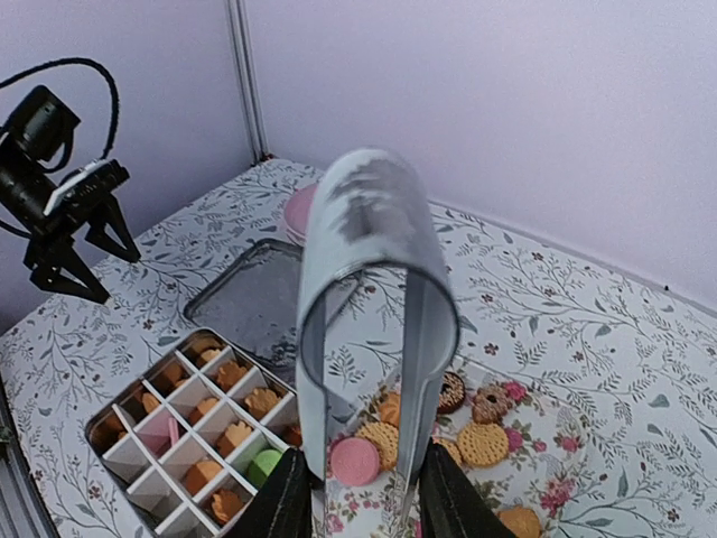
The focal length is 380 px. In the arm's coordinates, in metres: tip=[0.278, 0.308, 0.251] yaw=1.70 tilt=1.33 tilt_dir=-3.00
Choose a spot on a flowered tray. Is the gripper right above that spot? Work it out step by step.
Flowered tray: pixel (546, 430)
Spot straight below the gripper: below the image
Offset right in the image ≈ 0.163 m
Offset up in the image ≈ 0.106 m
Image right, in the arm's axes = (cos(yaw), sin(yaw)) = (cos(1.70), sin(1.70)) = (-0.129, 0.992)
Image up, in the arm's axes = (-sin(yaw), cos(yaw)) = (-0.992, -0.129)
Move = offset right × image right + offset up × image up = 0.163 × (-0.129, 0.992) + 0.106 × (-0.992, -0.129) = (-0.126, 0.148) m
New position = tip + move = (0.278, 0.308) + (-0.126, 0.148) = (0.152, 0.456) m
Length of the move = √((-0.126)² + 0.148²) = 0.194 m
Lined up (within 0.02 m)? 0.194 ≥ 0.02, so no
